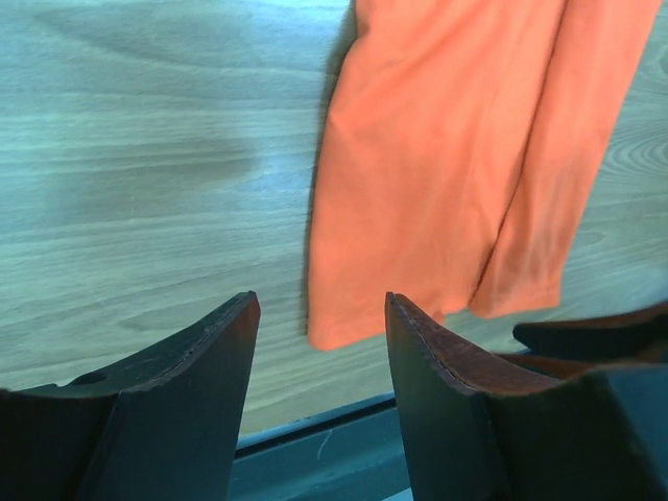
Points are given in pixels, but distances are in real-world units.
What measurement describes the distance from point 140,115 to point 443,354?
0.508 feet

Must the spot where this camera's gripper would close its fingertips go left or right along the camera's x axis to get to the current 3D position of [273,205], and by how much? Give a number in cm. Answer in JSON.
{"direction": "left", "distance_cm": 2.7}

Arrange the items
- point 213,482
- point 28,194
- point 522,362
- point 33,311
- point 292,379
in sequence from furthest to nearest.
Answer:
point 292,379
point 522,362
point 33,311
point 28,194
point 213,482

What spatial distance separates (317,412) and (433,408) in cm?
23.8

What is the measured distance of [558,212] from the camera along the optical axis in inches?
12.68

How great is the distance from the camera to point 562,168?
0.297 m

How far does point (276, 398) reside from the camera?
27.6 centimetres

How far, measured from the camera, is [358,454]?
0.346 m

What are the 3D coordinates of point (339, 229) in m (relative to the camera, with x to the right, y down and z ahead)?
(0.002, -0.016, 0.233)

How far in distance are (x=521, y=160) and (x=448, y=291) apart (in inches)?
4.09

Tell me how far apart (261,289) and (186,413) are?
0.151 m

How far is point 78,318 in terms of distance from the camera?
0.641 feet

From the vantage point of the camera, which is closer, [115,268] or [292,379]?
[115,268]

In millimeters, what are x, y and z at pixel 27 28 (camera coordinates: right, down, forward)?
(-109, -80, 143)

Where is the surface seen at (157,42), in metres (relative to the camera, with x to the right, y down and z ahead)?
(-0.071, -0.085, 0.160)

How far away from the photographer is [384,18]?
19.1 cm

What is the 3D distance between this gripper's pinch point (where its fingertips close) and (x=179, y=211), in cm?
9.0

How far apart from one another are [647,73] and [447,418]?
13.56 inches

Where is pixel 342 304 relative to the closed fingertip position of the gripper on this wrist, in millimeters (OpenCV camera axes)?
(10, 14, 105)

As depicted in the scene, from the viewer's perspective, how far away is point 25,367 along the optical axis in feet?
0.637

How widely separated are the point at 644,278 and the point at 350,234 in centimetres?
38.6

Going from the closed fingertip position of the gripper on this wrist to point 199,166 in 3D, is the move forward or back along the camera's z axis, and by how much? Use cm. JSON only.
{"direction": "forward", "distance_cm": 3.9}

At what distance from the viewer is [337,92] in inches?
7.80

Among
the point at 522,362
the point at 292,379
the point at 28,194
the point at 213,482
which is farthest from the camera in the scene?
the point at 292,379

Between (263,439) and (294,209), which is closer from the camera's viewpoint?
(294,209)

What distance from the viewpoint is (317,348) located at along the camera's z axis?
0.256 metres

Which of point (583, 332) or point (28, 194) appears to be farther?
point (583, 332)
